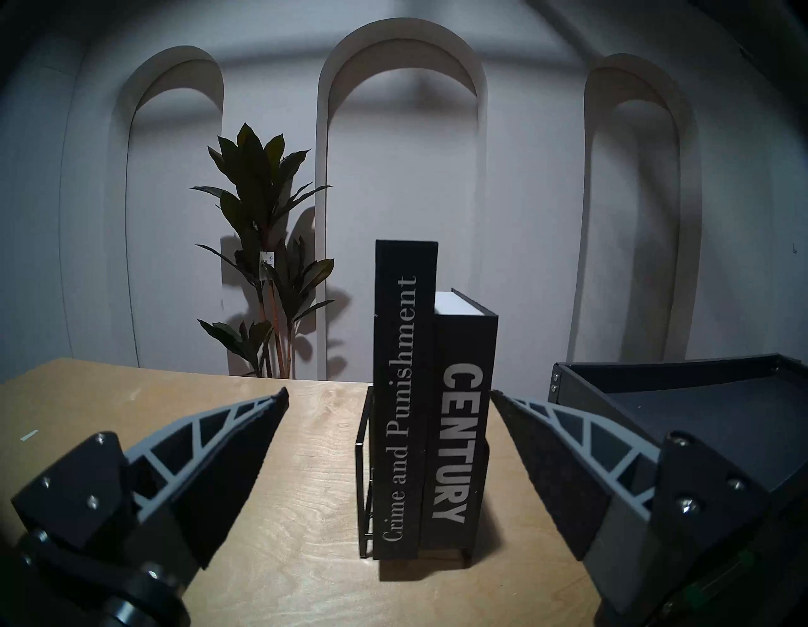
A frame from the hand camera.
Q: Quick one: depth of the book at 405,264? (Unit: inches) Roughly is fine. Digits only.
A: 8
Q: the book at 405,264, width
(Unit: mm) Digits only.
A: 42
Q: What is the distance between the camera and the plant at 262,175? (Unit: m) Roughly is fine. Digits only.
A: 1.15
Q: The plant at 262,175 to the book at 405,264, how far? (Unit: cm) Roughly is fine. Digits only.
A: 120
